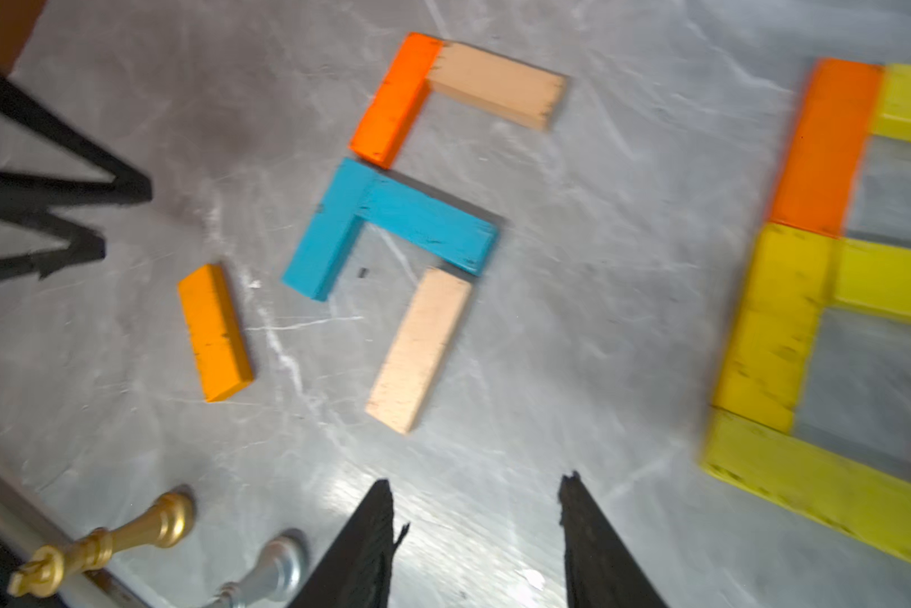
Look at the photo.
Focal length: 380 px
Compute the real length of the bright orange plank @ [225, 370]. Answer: Approximately 3.5 inches.
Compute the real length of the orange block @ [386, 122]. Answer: Approximately 3.6 inches.
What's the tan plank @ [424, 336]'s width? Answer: Approximately 1.3 inches.
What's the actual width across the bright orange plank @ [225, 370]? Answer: Approximately 1.3 inches.
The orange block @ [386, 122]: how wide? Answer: Approximately 1.2 inches.
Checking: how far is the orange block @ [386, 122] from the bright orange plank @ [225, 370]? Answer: Approximately 7.4 inches.
